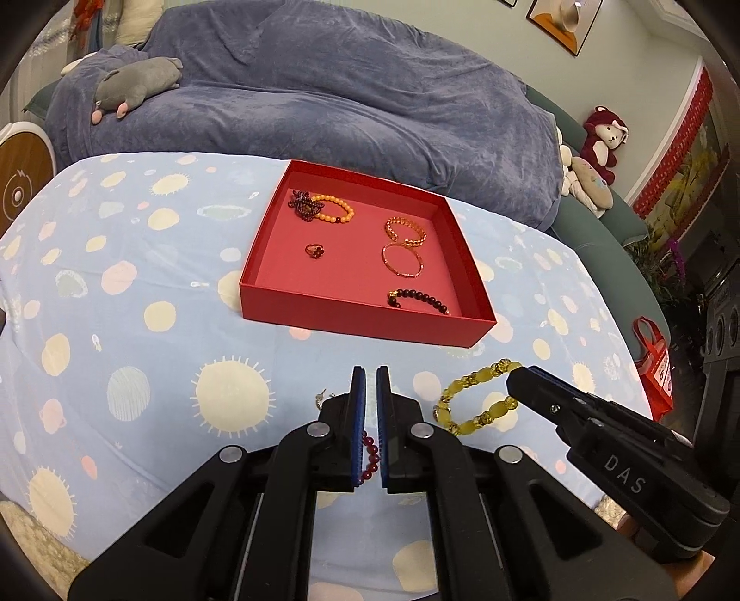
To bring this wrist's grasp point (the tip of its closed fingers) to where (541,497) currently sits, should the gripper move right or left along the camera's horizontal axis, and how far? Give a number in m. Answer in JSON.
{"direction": "right", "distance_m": 0.044}

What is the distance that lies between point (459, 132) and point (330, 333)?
1192mm

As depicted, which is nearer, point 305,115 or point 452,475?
point 452,475

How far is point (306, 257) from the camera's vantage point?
0.310 metres

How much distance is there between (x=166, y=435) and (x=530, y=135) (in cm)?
159.7

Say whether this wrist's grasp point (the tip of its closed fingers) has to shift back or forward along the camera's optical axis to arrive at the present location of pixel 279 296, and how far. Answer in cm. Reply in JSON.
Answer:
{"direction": "forward", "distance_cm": 8.5}

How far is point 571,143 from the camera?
1419mm

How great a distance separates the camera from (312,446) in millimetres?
71

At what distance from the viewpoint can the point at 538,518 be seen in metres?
0.041

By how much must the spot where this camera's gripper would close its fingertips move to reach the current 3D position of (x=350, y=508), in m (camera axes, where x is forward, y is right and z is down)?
(0.038, -0.014, 0.118)

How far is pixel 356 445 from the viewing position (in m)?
0.075

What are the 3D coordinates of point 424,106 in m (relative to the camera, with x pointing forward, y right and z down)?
(1.033, 0.237, -0.862)

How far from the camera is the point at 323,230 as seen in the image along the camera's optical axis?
0.348 metres

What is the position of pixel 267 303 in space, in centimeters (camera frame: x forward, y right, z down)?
(22.3, -8.5, 0.2)

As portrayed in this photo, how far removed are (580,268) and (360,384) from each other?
722mm

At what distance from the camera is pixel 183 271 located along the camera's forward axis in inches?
9.73

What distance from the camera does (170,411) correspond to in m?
0.168

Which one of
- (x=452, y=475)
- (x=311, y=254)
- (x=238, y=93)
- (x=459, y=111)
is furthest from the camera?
(x=459, y=111)

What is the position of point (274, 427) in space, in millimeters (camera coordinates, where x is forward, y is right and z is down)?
(192, -73, 96)

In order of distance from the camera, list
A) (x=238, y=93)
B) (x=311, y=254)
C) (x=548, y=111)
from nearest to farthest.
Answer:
(x=311, y=254) < (x=238, y=93) < (x=548, y=111)

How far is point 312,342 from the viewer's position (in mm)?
250

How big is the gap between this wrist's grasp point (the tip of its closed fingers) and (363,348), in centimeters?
13.1

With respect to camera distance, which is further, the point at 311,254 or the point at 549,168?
the point at 549,168

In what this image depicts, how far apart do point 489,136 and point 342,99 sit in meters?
0.665

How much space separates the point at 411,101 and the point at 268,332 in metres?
1.214

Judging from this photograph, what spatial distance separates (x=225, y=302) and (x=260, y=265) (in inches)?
2.25

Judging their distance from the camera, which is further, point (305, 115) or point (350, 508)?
point (305, 115)
